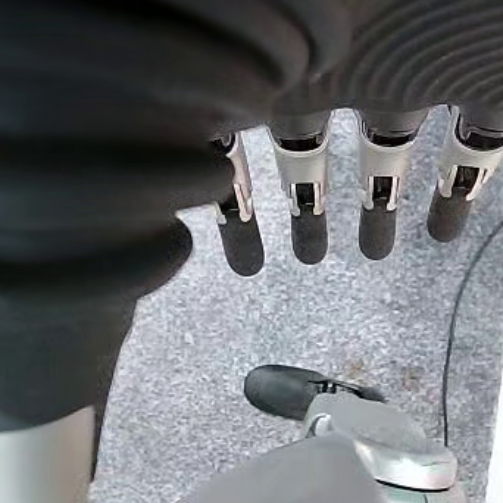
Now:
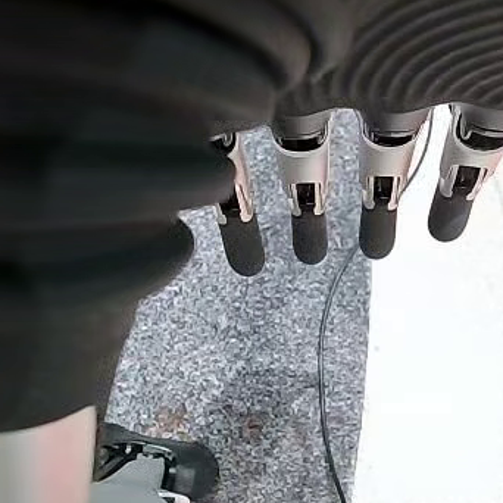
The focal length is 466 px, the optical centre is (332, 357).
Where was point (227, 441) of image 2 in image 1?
[393, 388]
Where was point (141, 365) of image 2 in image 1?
[331, 330]
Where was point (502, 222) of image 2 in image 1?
out of view
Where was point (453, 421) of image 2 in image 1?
out of view
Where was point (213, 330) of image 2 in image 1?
[381, 304]
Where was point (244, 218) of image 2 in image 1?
on the gripper
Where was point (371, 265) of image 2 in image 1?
out of view
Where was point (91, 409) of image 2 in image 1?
on the gripper
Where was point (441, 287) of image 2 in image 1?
out of view
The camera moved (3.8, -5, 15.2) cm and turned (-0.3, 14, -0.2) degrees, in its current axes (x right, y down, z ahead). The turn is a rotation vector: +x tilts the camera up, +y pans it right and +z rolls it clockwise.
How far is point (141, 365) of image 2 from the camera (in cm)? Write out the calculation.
Same point in image 1: (331, 330)
Lens distortion: small
With the camera's turn undone = (331, 330) rotated by (0.3, -14, 0.2) degrees = (215, 326)
Parallax in x = 215 − 141 = 74 px
Pixels from centre = 215 − 332 = -117 px
Depth = (focal length × move right − pixels from centre × move ahead) / parallax = (466 × 3.8 − (-117) × 15.2) / 74 = (1770.8 − (-1778.4)) / 74 = 3549.2 / 74 = 48.0 cm
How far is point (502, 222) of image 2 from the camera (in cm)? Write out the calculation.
Same point in image 1: out of view, so can't triangulate
Depth by eye ≈ 66.4 cm
